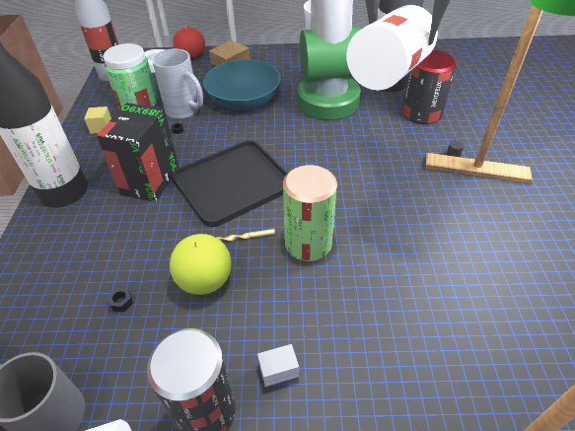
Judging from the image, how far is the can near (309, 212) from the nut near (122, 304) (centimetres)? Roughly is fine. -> 26 cm
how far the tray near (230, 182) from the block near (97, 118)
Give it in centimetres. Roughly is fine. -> 29 cm
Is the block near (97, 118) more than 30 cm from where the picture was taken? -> Yep
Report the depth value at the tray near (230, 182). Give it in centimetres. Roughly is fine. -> 72 cm
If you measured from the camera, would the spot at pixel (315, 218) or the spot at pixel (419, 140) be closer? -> The spot at pixel (315, 218)
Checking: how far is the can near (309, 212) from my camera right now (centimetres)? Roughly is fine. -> 54 cm
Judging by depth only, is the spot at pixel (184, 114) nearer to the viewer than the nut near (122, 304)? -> Nope
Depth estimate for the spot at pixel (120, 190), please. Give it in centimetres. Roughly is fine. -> 70 cm
